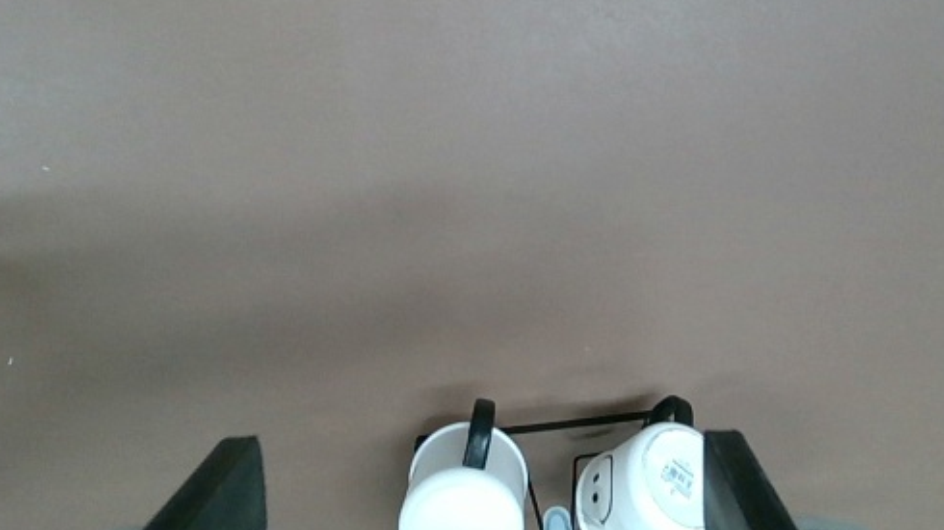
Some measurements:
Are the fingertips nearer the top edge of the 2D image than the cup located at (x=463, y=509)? yes
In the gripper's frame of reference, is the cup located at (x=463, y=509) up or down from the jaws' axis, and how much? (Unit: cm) 21.0 cm down
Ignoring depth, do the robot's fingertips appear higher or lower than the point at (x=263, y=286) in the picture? lower
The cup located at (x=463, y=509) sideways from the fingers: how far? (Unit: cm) 3.5 cm to the left
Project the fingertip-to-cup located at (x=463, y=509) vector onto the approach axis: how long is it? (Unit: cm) roughly 32.6 cm
